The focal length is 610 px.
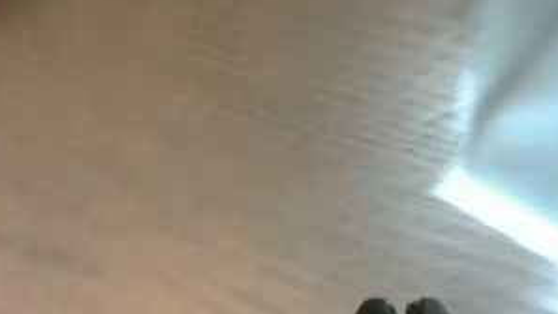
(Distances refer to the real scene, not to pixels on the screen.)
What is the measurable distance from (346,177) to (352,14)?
1.52 inches

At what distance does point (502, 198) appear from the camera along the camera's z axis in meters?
0.123

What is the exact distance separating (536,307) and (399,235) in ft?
0.114

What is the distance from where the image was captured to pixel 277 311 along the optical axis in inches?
6.80

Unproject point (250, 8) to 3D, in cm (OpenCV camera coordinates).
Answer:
(-0.6, -3.2, 13.3)

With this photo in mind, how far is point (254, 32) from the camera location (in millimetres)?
135

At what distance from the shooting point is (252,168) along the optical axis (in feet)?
0.503

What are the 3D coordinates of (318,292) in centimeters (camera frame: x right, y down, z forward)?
(1.1, 3.5, 16.2)

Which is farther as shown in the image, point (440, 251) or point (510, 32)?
point (440, 251)

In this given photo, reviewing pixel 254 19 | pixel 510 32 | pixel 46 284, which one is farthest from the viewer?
pixel 46 284

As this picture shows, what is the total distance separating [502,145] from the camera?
0.387ft

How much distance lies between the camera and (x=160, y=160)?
0.551ft

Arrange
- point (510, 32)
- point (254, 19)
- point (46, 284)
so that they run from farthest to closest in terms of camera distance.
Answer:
1. point (46, 284)
2. point (254, 19)
3. point (510, 32)

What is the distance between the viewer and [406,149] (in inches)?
5.11

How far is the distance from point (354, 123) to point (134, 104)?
6.0cm

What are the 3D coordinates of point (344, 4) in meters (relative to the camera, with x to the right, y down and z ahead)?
(0.013, -0.031, 0.122)

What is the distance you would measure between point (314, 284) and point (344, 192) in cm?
3.1

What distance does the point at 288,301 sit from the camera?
0.169m

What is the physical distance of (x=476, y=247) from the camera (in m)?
0.132

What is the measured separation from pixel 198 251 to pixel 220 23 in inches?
2.66

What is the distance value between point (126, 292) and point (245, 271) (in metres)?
0.048

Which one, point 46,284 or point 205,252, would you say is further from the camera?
point 46,284
